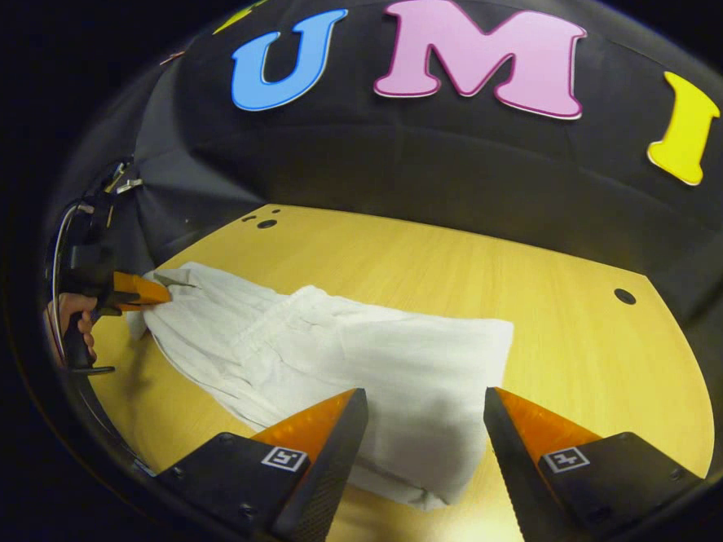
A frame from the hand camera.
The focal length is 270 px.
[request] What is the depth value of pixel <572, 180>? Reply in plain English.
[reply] In camera coordinates, pixel <572, 180> has a depth of 14.2 in.
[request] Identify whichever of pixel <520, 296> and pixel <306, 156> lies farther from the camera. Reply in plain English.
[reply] When pixel <520, 296> and pixel <306, 156> are compared by camera distance, the farther is pixel <306, 156>.
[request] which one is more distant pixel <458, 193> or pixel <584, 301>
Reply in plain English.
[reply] As for pixel <458, 193> and pixel <584, 301>, the farther away is pixel <458, 193>.
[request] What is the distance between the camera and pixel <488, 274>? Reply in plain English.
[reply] The estimated depth of pixel <488, 274> from the camera is 17.1 in.
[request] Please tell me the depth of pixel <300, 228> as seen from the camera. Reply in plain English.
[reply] In this image, the depth of pixel <300, 228> is roughly 25.2 in.
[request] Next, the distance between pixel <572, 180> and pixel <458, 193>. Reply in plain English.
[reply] Pixel <572, 180> and pixel <458, 193> sit about 9.9 in from each other.
